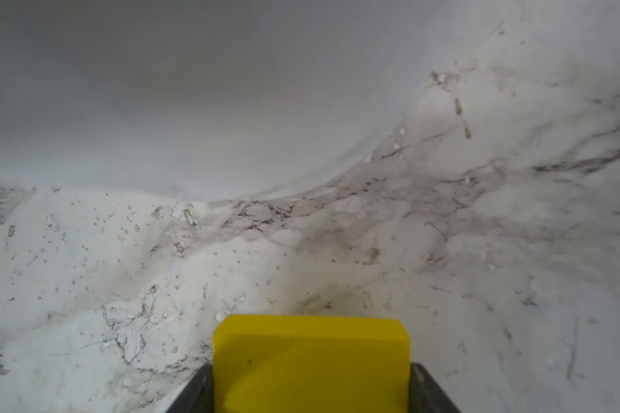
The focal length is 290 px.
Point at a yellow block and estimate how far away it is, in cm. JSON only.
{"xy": [306, 373], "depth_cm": 8.5}
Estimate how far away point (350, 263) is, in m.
0.12
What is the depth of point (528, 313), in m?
0.10
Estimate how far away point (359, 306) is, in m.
0.12
